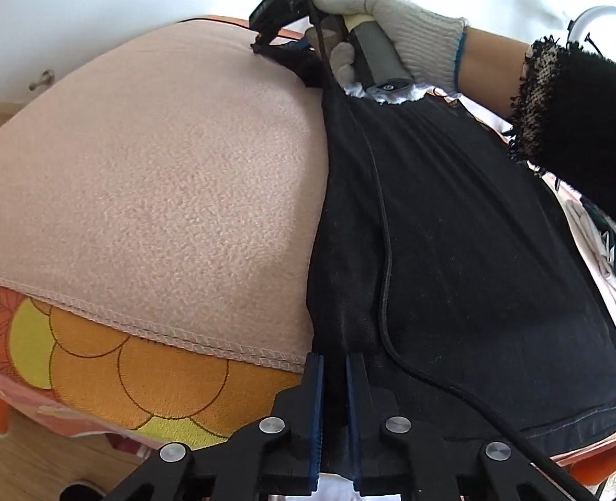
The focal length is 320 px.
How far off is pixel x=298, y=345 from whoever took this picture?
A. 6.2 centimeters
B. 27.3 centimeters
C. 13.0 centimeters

C

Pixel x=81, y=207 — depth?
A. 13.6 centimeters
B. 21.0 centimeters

A

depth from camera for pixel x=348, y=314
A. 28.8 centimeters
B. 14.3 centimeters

B

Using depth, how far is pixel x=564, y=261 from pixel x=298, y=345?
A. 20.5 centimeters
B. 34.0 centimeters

B

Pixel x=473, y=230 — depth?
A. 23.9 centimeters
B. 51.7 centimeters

A

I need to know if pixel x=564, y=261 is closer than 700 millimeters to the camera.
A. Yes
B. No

A

